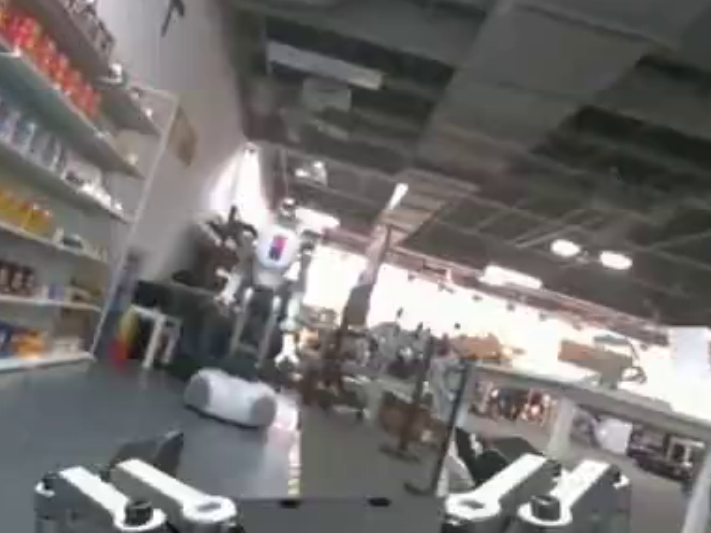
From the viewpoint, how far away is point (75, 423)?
8.987ft

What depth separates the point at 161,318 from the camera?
5321mm

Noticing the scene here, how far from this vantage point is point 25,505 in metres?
1.615

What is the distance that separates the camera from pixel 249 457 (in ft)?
10.393

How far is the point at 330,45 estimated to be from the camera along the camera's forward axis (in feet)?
20.800

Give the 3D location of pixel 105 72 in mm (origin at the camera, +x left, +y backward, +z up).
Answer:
(1290, -3124, 1001)

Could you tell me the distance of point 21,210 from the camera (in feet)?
9.507

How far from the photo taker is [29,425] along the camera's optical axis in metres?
2.453

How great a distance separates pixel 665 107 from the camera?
5183 mm

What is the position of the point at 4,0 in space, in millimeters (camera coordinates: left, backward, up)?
(1261, -2146, 955)

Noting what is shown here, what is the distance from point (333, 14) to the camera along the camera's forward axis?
18.087ft
